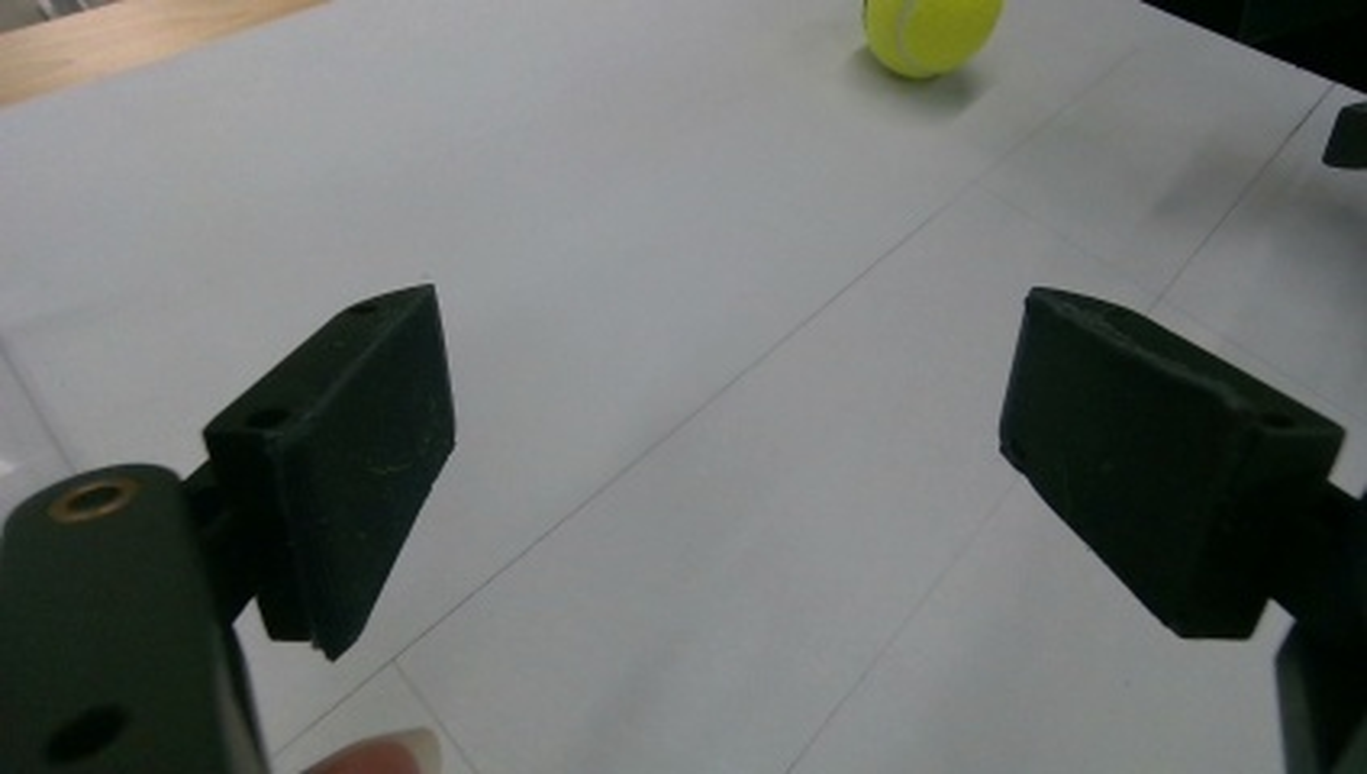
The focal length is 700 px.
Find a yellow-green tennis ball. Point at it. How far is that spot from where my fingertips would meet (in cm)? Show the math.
Where the fingertips would meet: at (714, 357), depth ≈ 10.8 cm
Yellow-green tennis ball: at (926, 33), depth ≈ 33.0 cm
Ahead = object depth - fingertip depth = 33.0 - 10.8 = 22.2 cm
Right of the fingertips ≈ 11.1 cm
Down from the fingertips ≈ -16.3 cm
Distance = √(ahead² + right² + down²) = √(22.2² + 11.1² + (-16.3)²) = 29.7 cm
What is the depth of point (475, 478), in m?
0.215
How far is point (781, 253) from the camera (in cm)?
28.6
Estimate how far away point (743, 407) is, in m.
0.241
